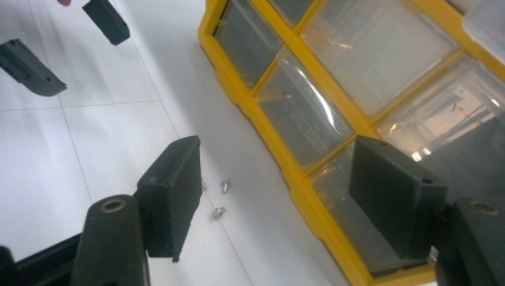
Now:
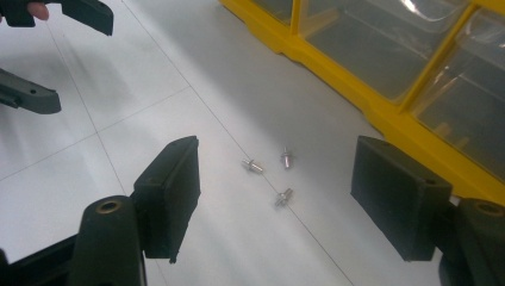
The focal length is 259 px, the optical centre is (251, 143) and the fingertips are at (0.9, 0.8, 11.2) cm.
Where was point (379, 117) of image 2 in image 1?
[291, 175]
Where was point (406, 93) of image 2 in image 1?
[311, 167]
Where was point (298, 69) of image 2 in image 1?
[245, 122]
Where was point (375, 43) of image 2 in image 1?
[302, 128]
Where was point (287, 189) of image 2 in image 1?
[222, 207]
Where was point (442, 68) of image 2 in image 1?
[332, 160]
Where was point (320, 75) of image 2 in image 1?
[261, 133]
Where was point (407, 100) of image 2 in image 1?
[310, 171]
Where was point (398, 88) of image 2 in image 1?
[306, 161]
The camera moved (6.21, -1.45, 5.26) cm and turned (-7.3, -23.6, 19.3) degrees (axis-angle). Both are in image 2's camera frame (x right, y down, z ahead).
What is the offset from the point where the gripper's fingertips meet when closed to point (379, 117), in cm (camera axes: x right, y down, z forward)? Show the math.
In image 1: (291, 175)
Lens distortion: small
With the camera's turn undone = (291, 175) rotated by (7.3, 23.6, -19.3) degrees = (417, 107)
Shift in x = 417 - 379 = 38 px
Pixels from centre = 417 - 251 = 166 px
Depth = (focal length * move right - pixels from centre * move ahead) / shift = (259 * 6.21 - 166 * 5.26) / 38 = (1608.39 - 873.16) / 38 = 735.23 / 38 = 19.3 cm
Right of the camera = (x - centre x) * depth / focal length = (379 - 251) * 19.3 / 259 = 9.5 cm
Down from the camera = (y - centre y) * depth / focal length = (117 - 143) * 19.3 / 259 = -1.9 cm
Offset = (right, down, depth) - fingertips = (9.5, -1.9, 19.3) - (0.9, 0.8, 11.2) = (8.6, -2.7, 8.1) cm
Between the fingers? no
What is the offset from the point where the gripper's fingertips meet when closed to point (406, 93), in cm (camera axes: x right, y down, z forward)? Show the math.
In image 1: (311, 167)
Lens distortion: small
With the camera's turn undone = (311, 167) rotated by (7.3, 23.6, -19.3) degrees = (442, 89)
Shift in x = 442 - 406 = 36 px
Pixels from centre = 442 - 251 = 191 px
Depth = (focal length * move right - pixels from centre * move ahead) / shift = (259 * 6.21 - 191 * 5.26) / 36 = (1608.39 - 1004.66) / 36 = 603.73 / 36 = 16.8 cm
Right of the camera = (x - centre x) * depth / focal length = (406 - 251) * 16.8 / 259 = 10.1 cm
Down from the camera = (y - centre y) * depth / focal length = (93 - 143) * 16.8 / 259 = -3.2 cm
Offset = (right, down, depth) - fingertips = (10.1, -3.2, 16.8) - (0.9, 0.8, 11.2) = (9.2, -4.0, 5.6) cm
Between the fingers? no
